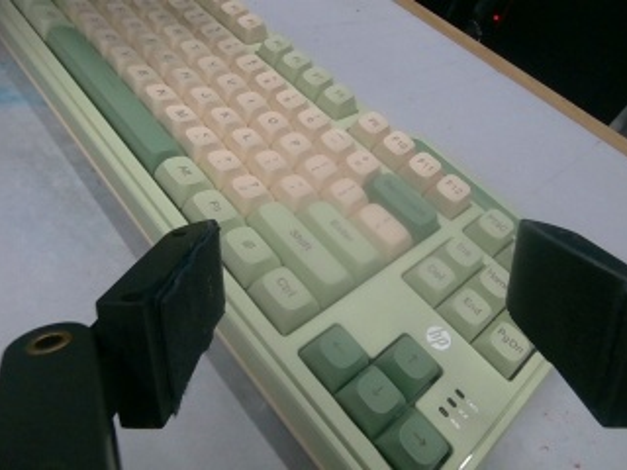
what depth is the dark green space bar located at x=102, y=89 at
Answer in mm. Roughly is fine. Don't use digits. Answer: two hundred eight millimetres
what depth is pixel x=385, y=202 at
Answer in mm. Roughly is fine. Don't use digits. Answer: one hundred ninety-six millimetres
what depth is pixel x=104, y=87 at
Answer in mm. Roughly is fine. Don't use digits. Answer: two hundred nine millimetres
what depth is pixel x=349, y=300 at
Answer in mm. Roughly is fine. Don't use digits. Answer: one hundred sixty-five millimetres
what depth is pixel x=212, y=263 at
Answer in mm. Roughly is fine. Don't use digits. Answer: ninety-five millimetres
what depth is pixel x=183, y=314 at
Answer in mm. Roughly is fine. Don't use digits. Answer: seventy-eight millimetres
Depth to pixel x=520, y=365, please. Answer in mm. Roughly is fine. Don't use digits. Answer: one hundred sixty-one millimetres
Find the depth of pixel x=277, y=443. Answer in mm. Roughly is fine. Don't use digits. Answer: one hundred forty-eight millimetres
